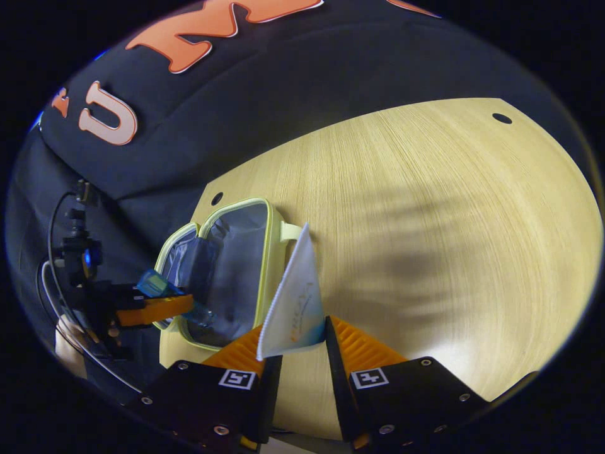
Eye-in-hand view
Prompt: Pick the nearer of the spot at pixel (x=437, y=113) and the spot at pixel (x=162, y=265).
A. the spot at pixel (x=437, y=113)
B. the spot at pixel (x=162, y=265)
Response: A. the spot at pixel (x=437, y=113)

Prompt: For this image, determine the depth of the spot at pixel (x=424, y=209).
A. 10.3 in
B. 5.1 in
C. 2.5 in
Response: A. 10.3 in

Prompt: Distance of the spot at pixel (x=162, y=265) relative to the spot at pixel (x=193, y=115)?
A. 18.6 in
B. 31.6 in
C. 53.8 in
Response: A. 18.6 in

